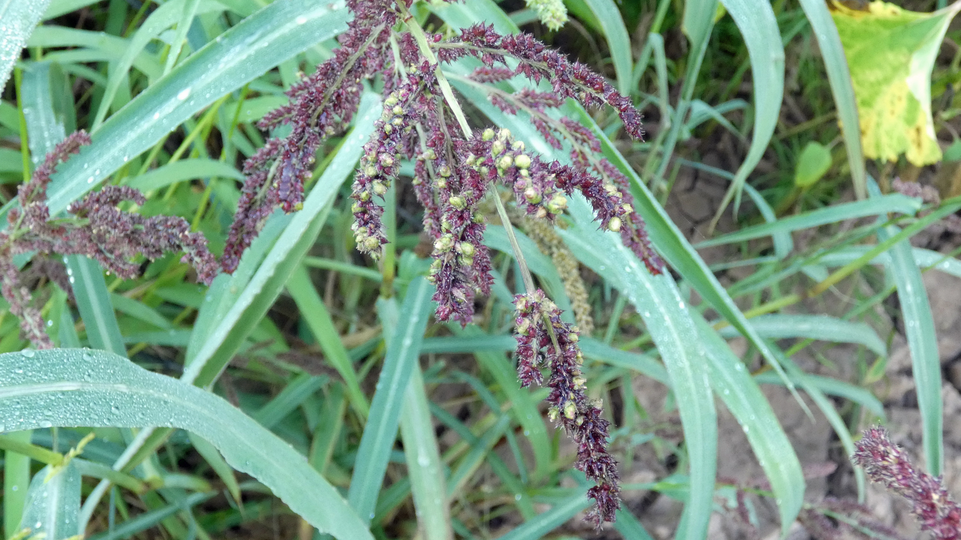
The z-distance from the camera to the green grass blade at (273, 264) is seven inches.
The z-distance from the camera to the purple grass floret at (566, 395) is five inches.
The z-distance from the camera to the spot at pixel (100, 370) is six inches.
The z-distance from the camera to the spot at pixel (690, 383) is eight inches.
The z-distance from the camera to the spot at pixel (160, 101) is seven inches.
